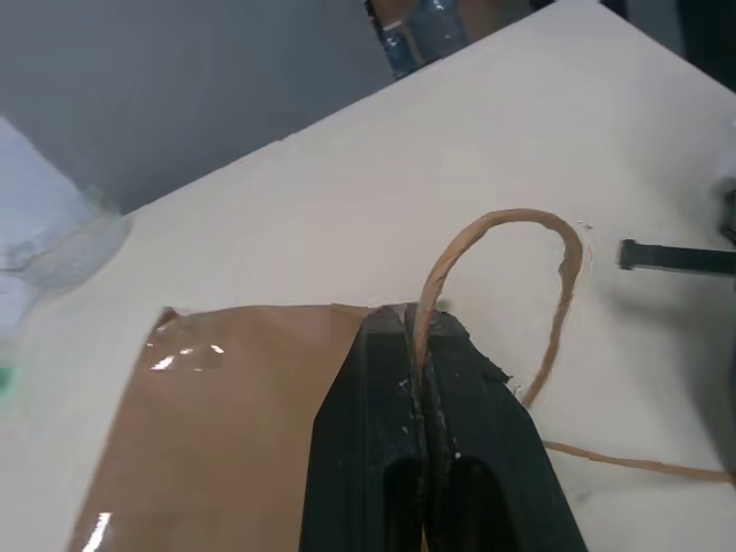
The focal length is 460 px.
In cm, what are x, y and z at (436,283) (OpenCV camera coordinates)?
(1.3, 0.1, 8.8)

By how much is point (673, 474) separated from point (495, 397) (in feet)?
0.49

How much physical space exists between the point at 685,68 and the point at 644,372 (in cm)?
26.3

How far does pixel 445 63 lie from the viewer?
53.6cm

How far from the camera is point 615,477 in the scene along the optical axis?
173mm

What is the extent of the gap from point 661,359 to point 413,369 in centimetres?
17.5

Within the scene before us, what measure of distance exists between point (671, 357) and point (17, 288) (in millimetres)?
759

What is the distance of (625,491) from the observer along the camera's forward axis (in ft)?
0.55

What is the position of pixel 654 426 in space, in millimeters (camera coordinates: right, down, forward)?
(114, 59, 179)

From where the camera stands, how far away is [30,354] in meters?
0.53

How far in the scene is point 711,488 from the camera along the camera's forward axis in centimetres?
15.9

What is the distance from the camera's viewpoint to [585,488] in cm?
17.5

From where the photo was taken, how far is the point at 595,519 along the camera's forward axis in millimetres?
167

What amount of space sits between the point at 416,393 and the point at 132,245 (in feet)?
2.12

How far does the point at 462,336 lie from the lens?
0.08m

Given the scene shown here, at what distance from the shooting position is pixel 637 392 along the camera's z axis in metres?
0.19

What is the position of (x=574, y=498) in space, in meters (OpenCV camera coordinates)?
(0.080, 0.085, 0.174)
